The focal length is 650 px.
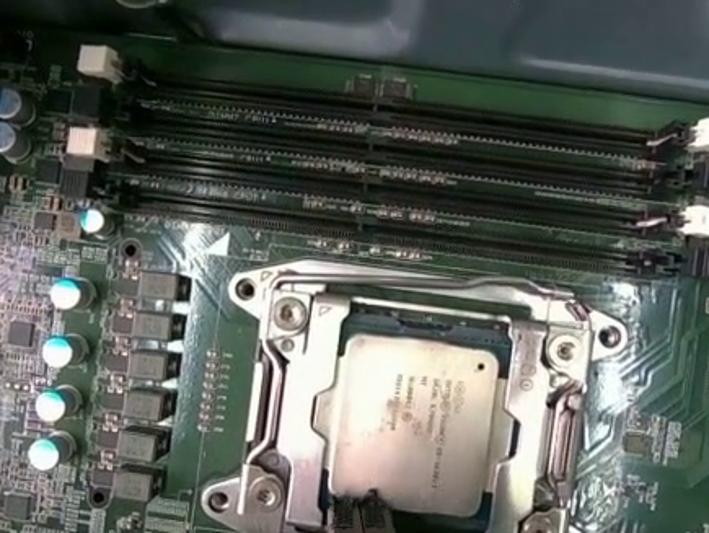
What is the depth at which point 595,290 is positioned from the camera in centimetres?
17.0

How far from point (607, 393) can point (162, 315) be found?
11.7cm

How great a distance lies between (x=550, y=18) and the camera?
0.473 feet

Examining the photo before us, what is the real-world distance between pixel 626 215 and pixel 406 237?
2.21 inches

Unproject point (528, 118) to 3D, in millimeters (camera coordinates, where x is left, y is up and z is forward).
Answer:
(-45, 38, 172)

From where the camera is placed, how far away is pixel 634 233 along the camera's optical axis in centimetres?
16.8

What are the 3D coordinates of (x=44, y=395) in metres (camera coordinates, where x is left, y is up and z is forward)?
(0.080, -0.033, 0.161)

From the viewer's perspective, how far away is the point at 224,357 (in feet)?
0.556

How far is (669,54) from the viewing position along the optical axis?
155 millimetres

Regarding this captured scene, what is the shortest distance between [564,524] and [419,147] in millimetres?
103

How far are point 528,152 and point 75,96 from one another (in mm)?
115

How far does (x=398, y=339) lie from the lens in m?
0.162

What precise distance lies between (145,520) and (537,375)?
4.31 inches

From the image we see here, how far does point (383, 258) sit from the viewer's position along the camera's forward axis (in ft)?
0.560

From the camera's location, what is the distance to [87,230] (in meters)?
0.164

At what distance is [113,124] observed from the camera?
0.163 m

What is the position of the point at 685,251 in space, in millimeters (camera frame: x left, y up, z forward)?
(-78, 3, 155)

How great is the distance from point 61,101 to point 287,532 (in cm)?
13.1
